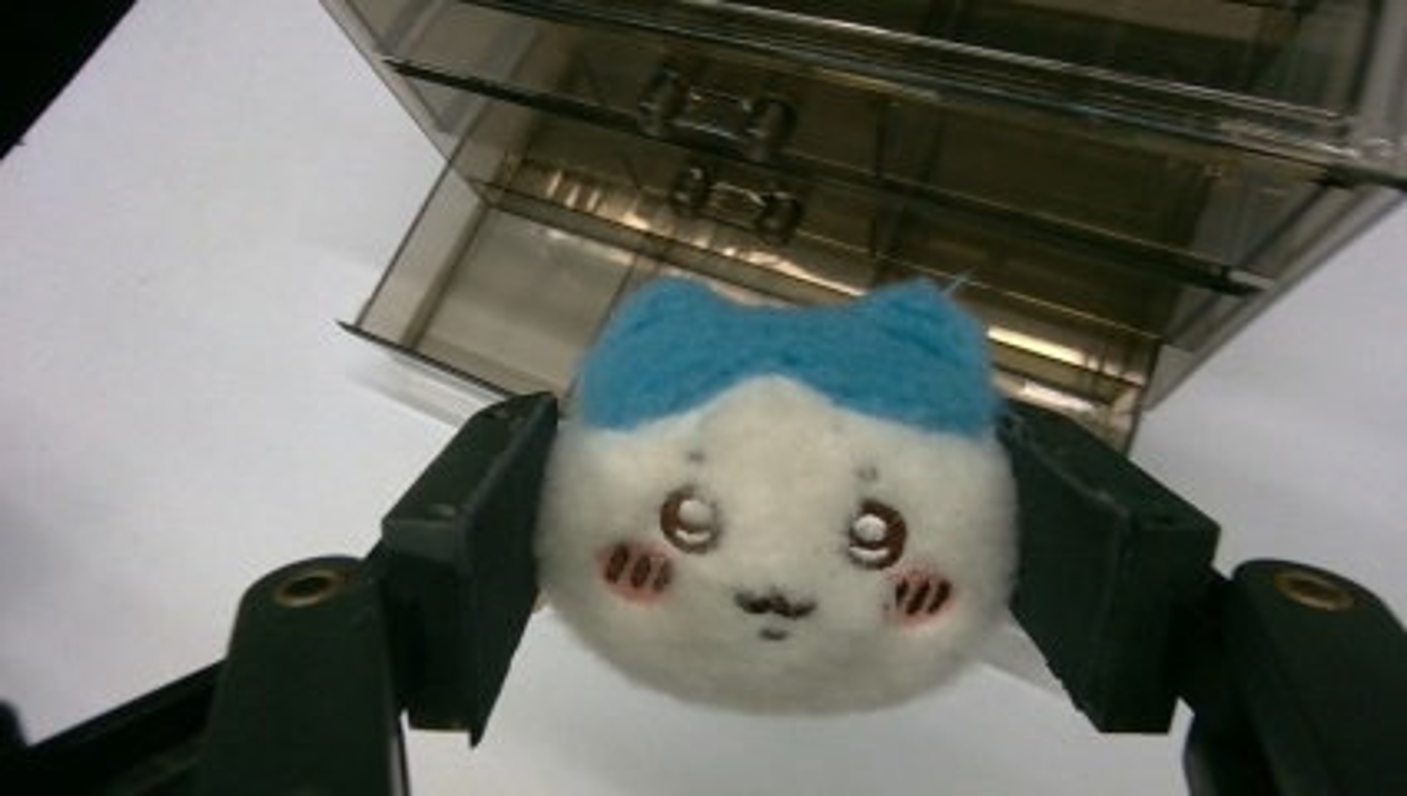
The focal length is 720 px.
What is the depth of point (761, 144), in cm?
15.4
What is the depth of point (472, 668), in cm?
6.4
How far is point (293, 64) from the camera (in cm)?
32.0
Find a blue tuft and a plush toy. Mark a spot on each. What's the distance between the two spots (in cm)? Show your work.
Blue tuft: pixel (887, 353), depth ≈ 7.0 cm
Plush toy: pixel (778, 525), depth ≈ 6.7 cm
Gap across the image ≈ 1.9 cm
Depth gap = 7.0 − 6.7 = 0.3 cm
Straight-line distance = √(gap across the image² + depth gap²) = √(1.9² + 0.3²) = 1.9 cm
